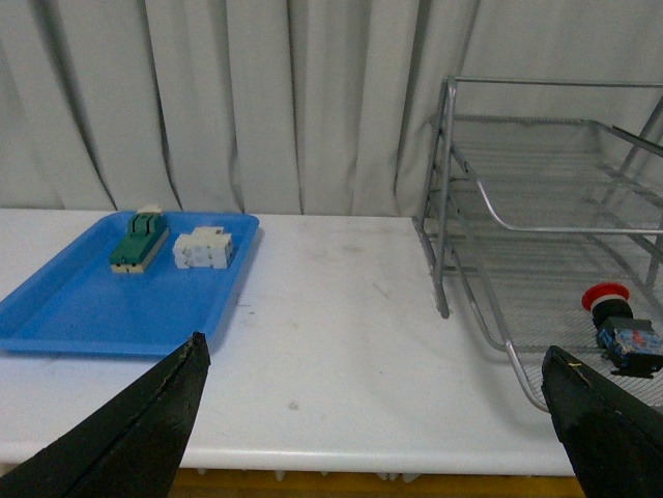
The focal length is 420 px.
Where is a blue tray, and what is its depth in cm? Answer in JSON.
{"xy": [63, 322], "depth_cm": 50.7}
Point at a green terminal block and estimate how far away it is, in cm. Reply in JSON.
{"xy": [139, 242], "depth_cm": 62.1}
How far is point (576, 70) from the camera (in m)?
0.612
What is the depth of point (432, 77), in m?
0.617
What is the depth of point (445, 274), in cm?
60.6
